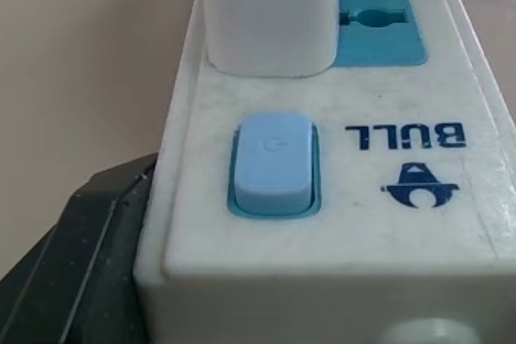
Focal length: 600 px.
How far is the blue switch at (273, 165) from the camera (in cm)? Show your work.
True size ≈ 1.1 cm
Edges: (233, 165), (314, 165)
Apparent size = 314 - 233 = 81 px
Depth = focal length · true size / apparent size = 600 · 1.1 / 81 = 8.1 cm
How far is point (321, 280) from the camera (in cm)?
7.6
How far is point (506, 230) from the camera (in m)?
0.079
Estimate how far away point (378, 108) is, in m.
0.097
